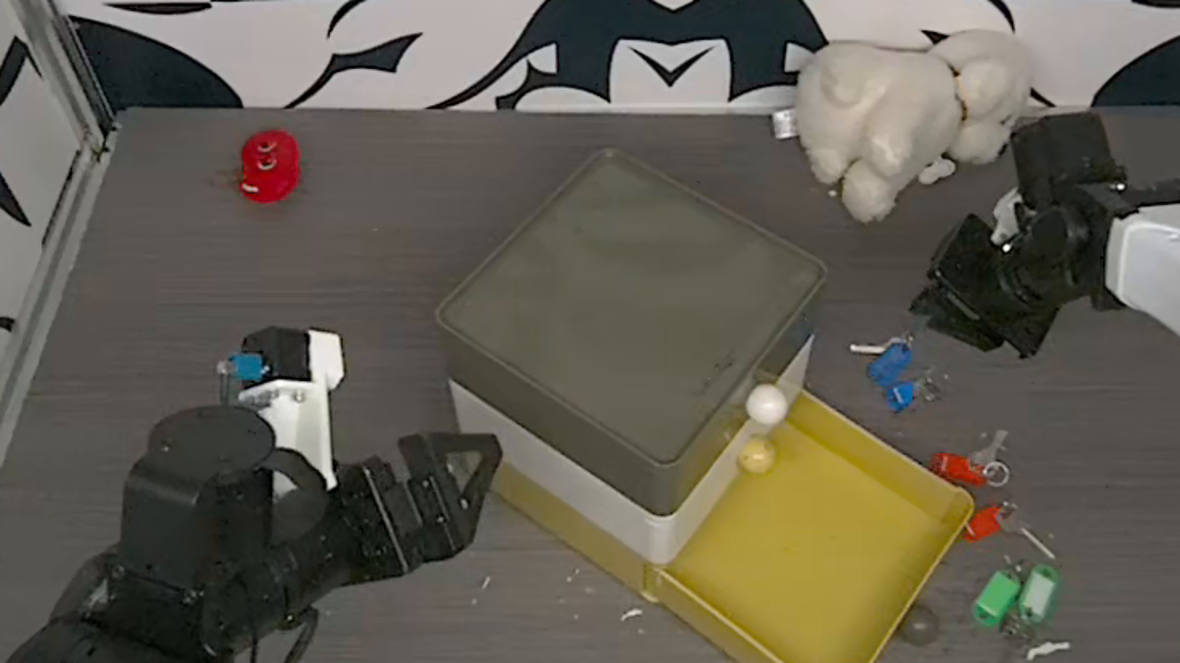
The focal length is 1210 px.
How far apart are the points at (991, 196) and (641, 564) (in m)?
0.538
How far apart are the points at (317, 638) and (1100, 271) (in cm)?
49.6
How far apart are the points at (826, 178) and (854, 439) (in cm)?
31.0
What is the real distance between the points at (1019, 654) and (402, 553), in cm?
49.8
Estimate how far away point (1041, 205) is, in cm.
84.3
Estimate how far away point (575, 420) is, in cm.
76.8
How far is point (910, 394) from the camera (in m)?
1.021
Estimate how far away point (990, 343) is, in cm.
91.3
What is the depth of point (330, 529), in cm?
63.5
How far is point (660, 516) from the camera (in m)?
0.802
